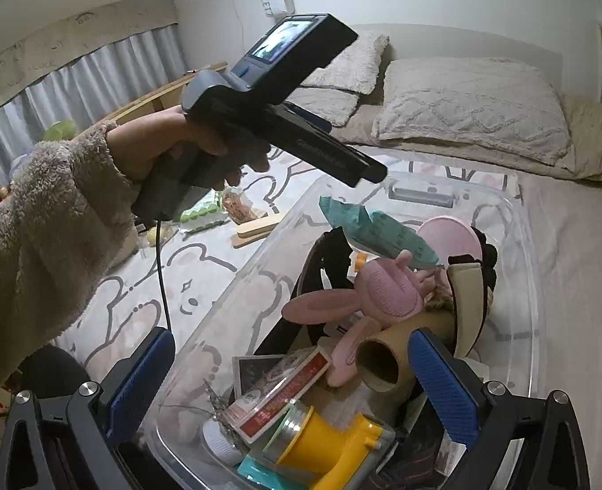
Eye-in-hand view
Q1. What is the distance between the camera and the red-and-white box at pixel [282, 394], in meters?
A1. roughly 0.176 metres

Q2. Depth check: is the surface at [163, 351] in front of the cardboard tube at pixel [384, 358] from the camera's point of view?
A2. yes

Q3. Tell me the distance between the red-and-white box at pixel [282, 394] and the cardboard tube at pixel [384, 358]. (Unit: meters)
A3. roughly 0.085 metres

Q4. From where the camera stands, is the pink bunny brush at pixel [384, 291] or the wooden stick at pixel [255, 227] closer?
A4. the pink bunny brush

